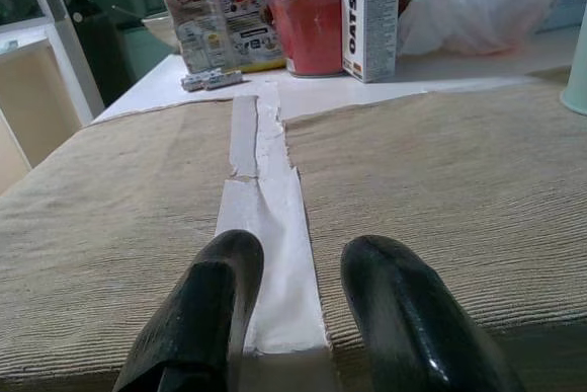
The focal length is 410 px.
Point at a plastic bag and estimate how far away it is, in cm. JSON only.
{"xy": [462, 10], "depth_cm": 31.7}
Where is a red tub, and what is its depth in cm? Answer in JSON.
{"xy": [307, 10], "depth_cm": 39.1}
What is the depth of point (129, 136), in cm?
36.8
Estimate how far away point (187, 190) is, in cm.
25.1
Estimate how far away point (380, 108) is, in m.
0.311
